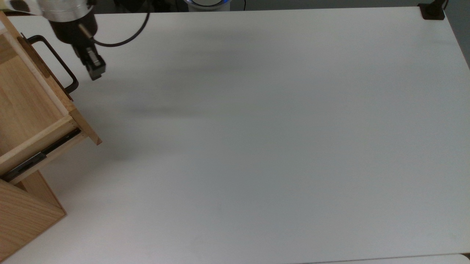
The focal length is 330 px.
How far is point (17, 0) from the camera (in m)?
0.509
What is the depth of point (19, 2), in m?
0.510
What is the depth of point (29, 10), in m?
0.522
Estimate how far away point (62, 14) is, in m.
0.512
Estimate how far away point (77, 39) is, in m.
0.567
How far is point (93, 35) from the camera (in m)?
0.586
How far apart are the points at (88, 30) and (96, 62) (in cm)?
6.1
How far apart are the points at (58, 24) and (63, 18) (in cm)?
2.8
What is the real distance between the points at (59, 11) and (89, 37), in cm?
7.7
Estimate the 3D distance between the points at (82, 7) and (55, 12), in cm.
4.0
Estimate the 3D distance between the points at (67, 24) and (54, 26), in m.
0.025
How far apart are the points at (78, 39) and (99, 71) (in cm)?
12.7
